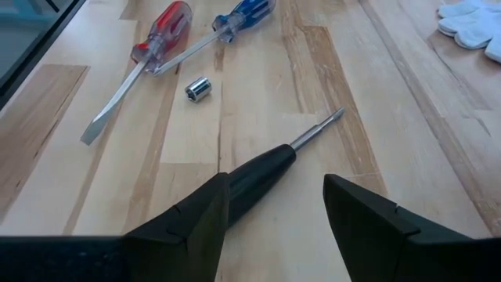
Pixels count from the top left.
Someone says the red screwdriver @ x=173, y=23 is nearer to the camera than the black-handled screwdriver @ x=254, y=177. Are they right?
Answer:
No
Which side of the black-handled screwdriver @ x=254, y=177 is the red screwdriver @ x=173, y=23 on, right or left?
Answer:
Left
Suppose the image is mirrored top-to-bottom; is the red screwdriver @ x=173, y=23 then positioned lower in it than the silver socket?
Answer:
Yes
Which direction should the red screwdriver @ x=173, y=23 be nudged, right or left, to bring it sideways toward the black-handled screwdriver @ x=254, y=177 in the picture?
Answer:
Right
If this image loads line by line from the top down, which of the red screwdriver @ x=173, y=23 or the silver socket appears on screen first?
Answer:
The red screwdriver
